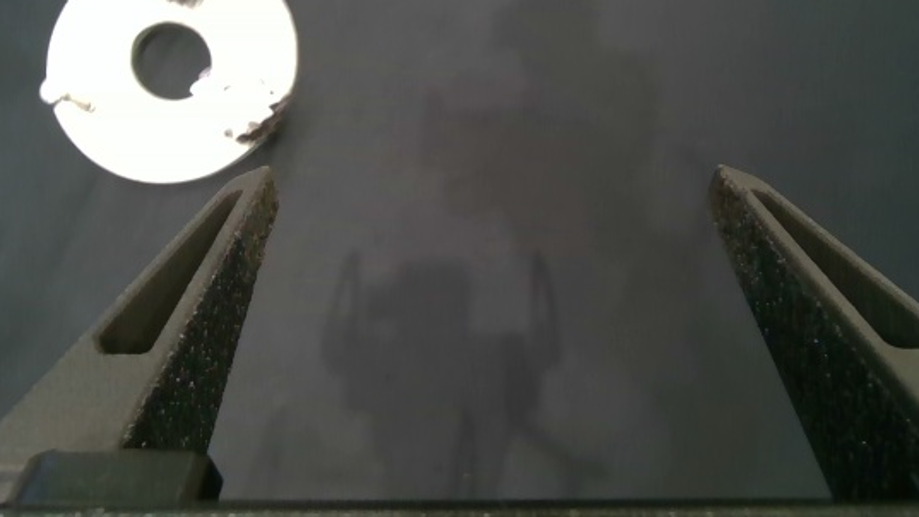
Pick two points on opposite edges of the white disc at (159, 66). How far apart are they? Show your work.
Actual size ~ 14.1 cm
Endpoints: (47, 73), (296, 59)
Size in the image = sqrt((296 - 47)**2 + (73 - 59)**2) = 249 px
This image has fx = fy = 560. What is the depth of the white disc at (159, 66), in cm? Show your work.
Distance = focal length * actual size / size in the image = 560 * 14.1 / 249 = 31.7 cm
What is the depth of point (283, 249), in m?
0.315
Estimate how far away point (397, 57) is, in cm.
32.5
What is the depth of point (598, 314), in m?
0.316
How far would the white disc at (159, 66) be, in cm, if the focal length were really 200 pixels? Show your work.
Distance = focal length * actual size / size in the image = 200 * 14.1 / 249 = 11.3 cm
